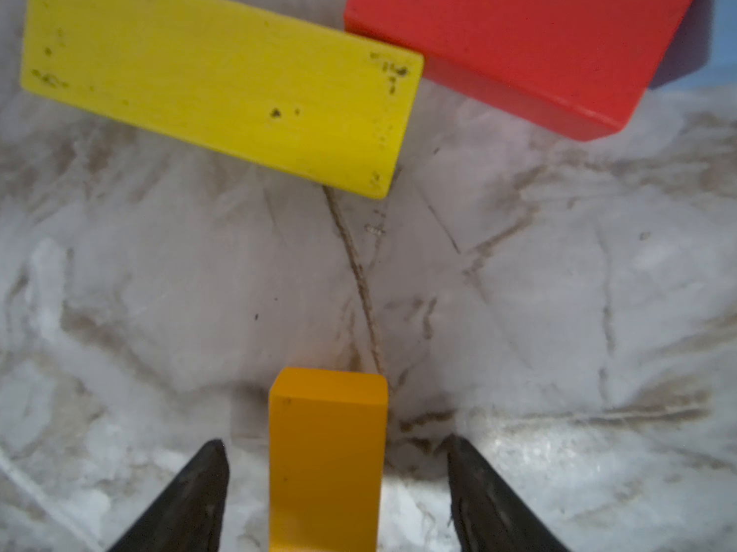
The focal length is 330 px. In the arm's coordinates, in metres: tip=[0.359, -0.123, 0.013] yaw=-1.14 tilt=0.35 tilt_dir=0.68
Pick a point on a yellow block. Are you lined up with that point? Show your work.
Yellow block: pixel (285, 92)
Spot straight below the gripper: (337, 456)
Offset right in the image ≈ -0.010 m
Offset up in the image ≈ 0.088 m
Image right, in the arm's axes = (cos(yaw), sin(yaw)) = (cos(-1.14), sin(-1.14)) = (0.418, -0.909)
Image up, in the arm's axes = (-sin(yaw), cos(yaw)) = (0.909, 0.418)
Move = offset right * image right + offset up * image up = -0.010 * (0.418, -0.909) + 0.088 * (0.909, 0.418) = (0.076, 0.046) m
New position = tip + move = (0.359, -0.123) + (0.076, 0.046) = (0.435, -0.077) m
Length of the move = sqrt(0.076^2 + 0.046^2) = 0.089 m
Lined up (within 0.02 m)? 0.089 >= 0.02, so no
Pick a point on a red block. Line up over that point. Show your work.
Red block: pixel (546, 37)
Spot straight below the gripper: (337, 456)
Offset right in the image ≈ 0.044 m
Offset up in the image ≈ 0.096 m
Image right, in the arm's axes = (cos(yaw), sin(yaw)) = (cos(-1.14), sin(-1.14)) = (0.418, -0.909)
Image up, in the arm's axes = (-sin(yaw), cos(yaw)) = (0.909, 0.418)
Move = offset right * image right + offset up * image up = 0.044 * (0.418, -0.909) + 0.096 * (0.909, 0.418) = (0.106, 0.000) m
New position = tip + move = (0.359, -0.123) + (0.106, 0.000) = (0.465, -0.123) m
Length of the move = sqrt(0.106^2 + 0.000^2) = 0.106 m
Lined up before moving (within 0.02 m)? 0.106 >= 0.02, so no
